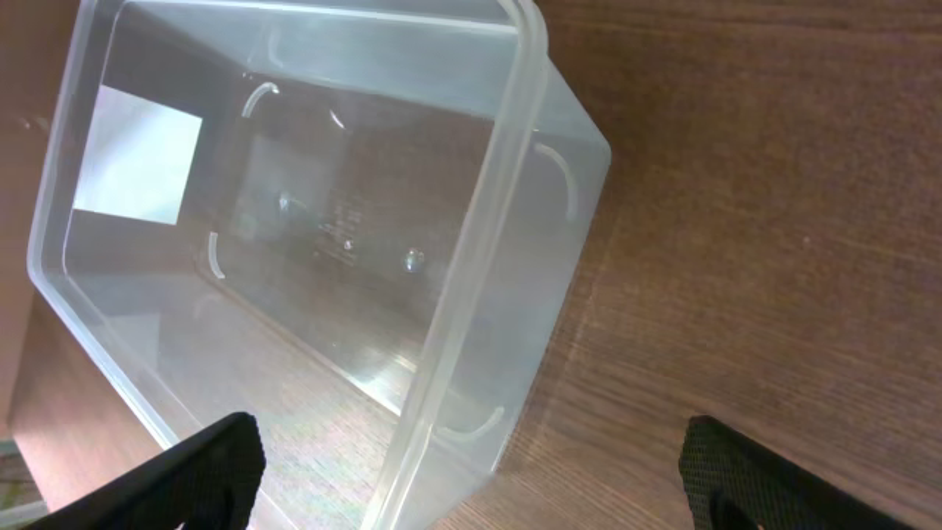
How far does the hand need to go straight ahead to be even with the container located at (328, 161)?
23.0 centimetres

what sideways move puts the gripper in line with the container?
Left 8.9 centimetres

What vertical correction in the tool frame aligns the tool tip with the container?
Up 0.4 centimetres

